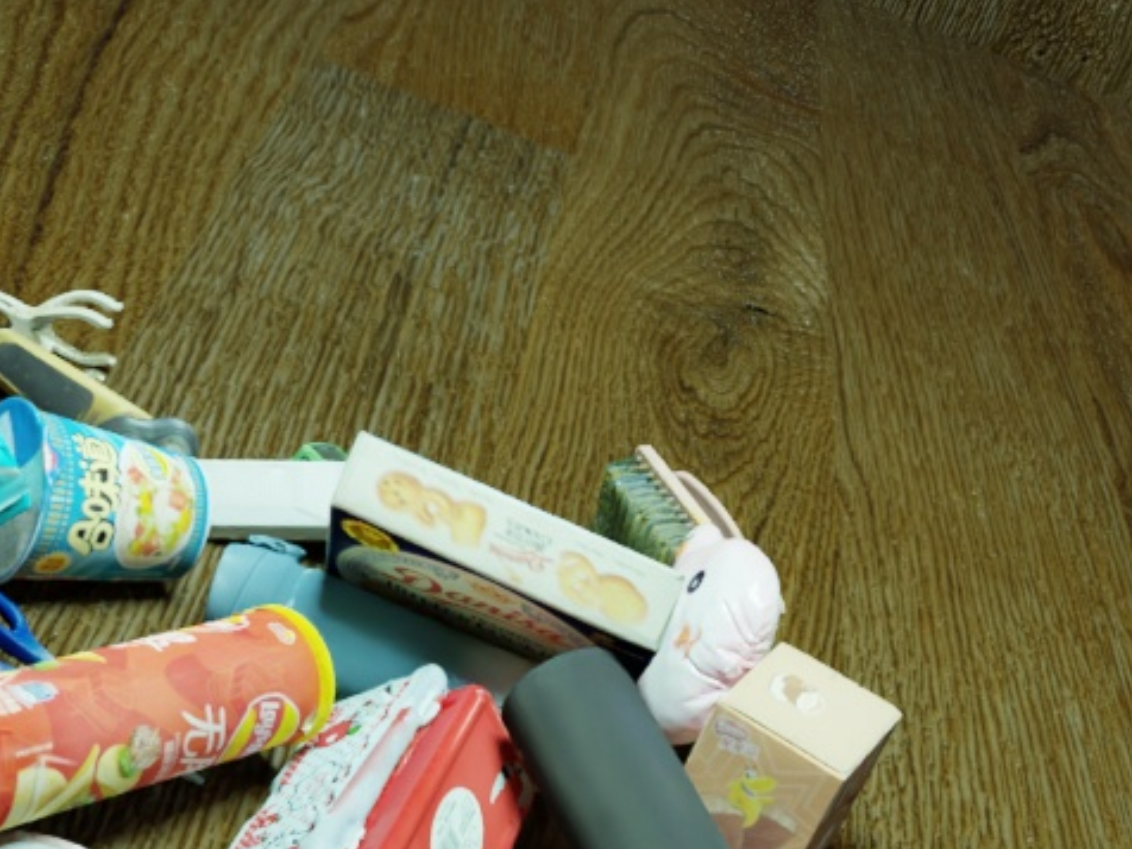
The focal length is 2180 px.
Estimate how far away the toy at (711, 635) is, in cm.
124.4
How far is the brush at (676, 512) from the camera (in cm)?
137.0
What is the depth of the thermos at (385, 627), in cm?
115.1
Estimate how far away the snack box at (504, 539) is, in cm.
115.6
